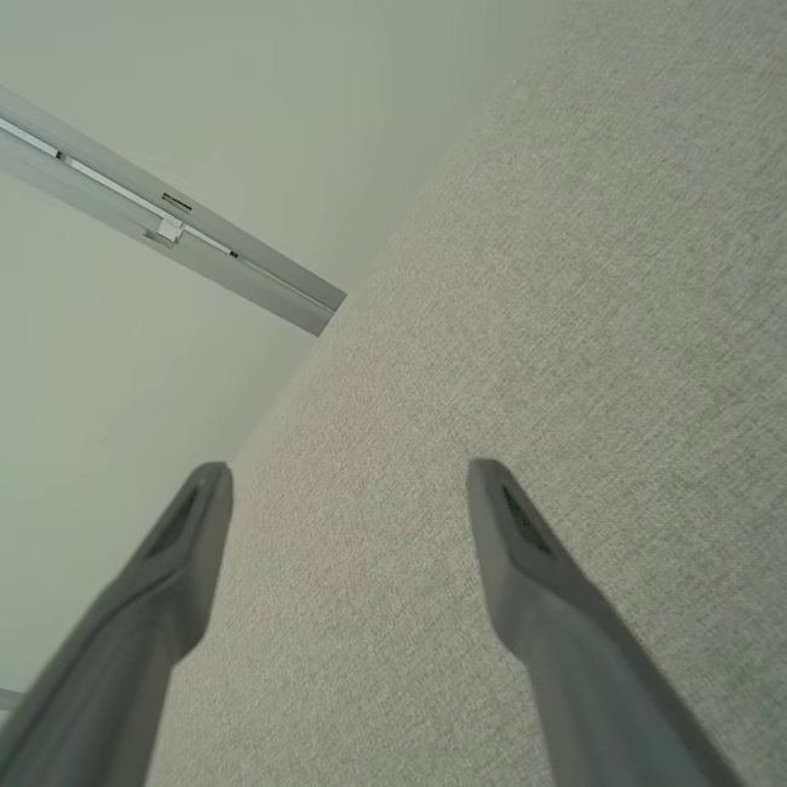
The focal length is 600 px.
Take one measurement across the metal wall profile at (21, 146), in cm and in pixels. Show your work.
Physical span ~ 7.4 cm
Edge pixels: (9, 171), (40, 111)
Span in the image = sqrt((40 - 9)**2 + (171 - 111)**2) = 68 px
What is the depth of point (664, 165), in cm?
22.1
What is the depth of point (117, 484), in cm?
91.7
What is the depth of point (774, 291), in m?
0.168
